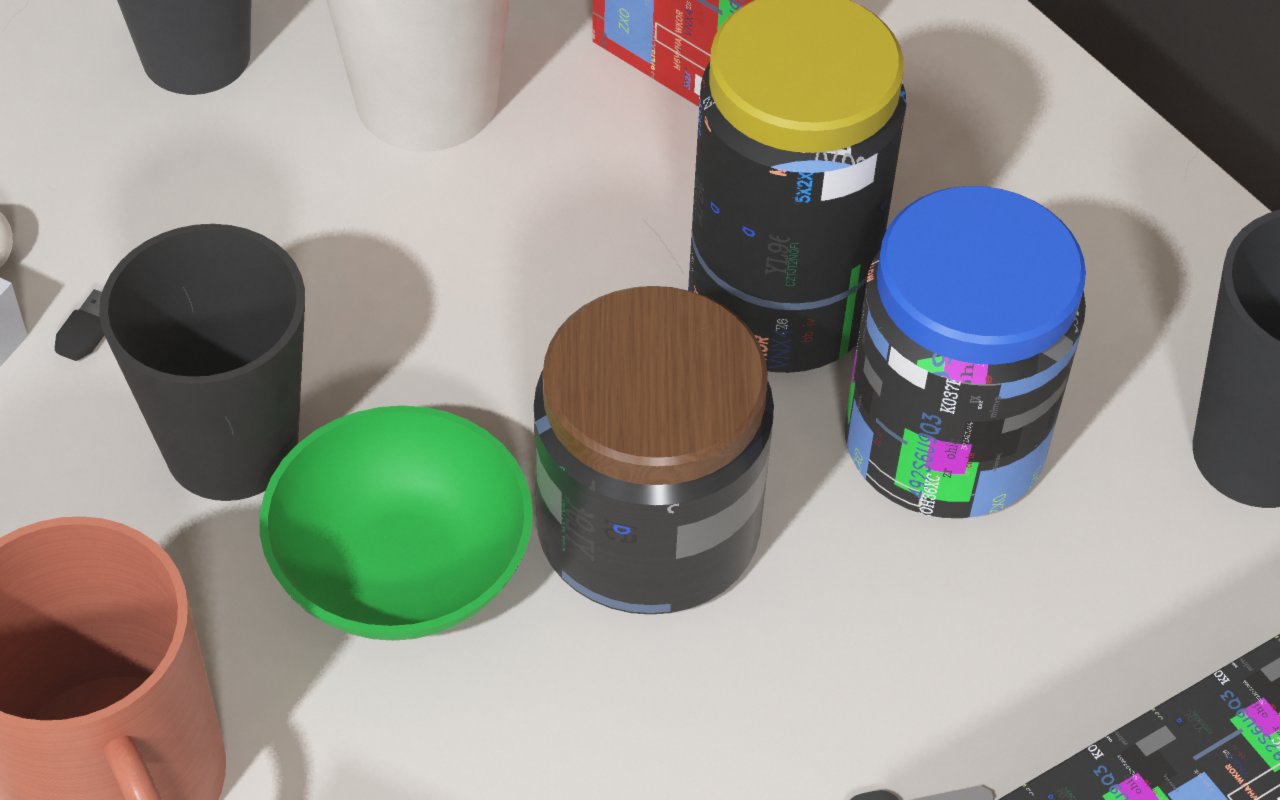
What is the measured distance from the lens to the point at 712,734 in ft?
2.722

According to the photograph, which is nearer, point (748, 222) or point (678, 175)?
point (748, 222)

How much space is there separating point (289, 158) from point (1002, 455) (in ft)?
1.070

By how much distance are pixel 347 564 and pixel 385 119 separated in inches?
8.10

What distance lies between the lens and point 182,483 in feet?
2.894

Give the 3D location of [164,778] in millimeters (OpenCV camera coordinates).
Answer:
(-152, 121, 762)

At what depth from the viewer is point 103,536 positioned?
2.493 ft

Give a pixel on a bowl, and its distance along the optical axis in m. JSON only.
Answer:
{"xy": [396, 522], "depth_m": 0.874}

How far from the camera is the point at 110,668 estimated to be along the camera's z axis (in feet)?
2.718

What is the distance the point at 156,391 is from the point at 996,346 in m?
0.285

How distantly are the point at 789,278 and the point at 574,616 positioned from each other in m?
0.145

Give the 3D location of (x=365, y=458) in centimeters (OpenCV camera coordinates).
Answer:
(-10.1, 2.1, 87.6)

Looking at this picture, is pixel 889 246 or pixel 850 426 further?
pixel 850 426

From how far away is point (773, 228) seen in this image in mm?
849

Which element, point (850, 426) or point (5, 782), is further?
point (850, 426)

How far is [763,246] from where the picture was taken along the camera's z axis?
858 millimetres

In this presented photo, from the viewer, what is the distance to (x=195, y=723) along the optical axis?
76.5 cm

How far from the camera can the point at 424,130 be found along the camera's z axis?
97.4 centimetres
